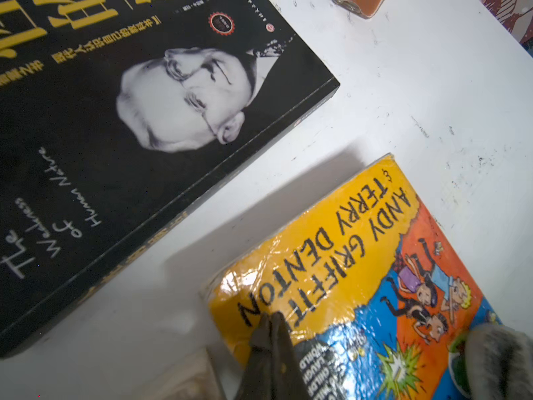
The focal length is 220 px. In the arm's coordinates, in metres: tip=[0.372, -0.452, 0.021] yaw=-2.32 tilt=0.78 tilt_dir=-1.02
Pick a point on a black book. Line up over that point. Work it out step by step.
Black book: pixel (89, 139)
Spot straight below the gripper: (265, 319)
Gap right in the picture ≈ -0.079 m
Gap up in the picture ≈ 0.071 m
Picture right, in the arm's axes = (cos(yaw), sin(yaw)) = (cos(-2.32), sin(-2.32)) = (-0.681, -0.732)
Picture up, in the arm's axes = (-sin(yaw), cos(yaw)) = (0.732, -0.681)
Move = gap right · picture right + gap up · picture up = -0.079 · (-0.681, -0.732) + 0.071 · (0.732, -0.681) = (0.106, 0.009) m
New position = tip + move = (0.372, -0.452) + (0.106, 0.009) = (0.478, -0.443) m
Distance to move = √(0.106² + 0.009²) = 0.106 m
Lined up to begin with (within 0.02 m)? 0.106 ≥ 0.02, so no
